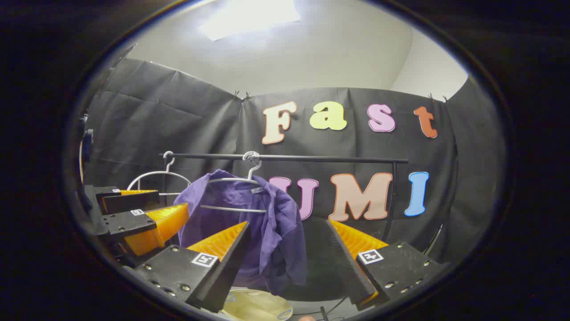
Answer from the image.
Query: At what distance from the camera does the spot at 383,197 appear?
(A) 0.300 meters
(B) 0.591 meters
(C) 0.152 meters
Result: B
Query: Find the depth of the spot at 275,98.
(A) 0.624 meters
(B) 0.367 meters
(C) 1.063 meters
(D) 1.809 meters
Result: C
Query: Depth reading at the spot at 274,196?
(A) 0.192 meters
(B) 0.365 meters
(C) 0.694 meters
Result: B
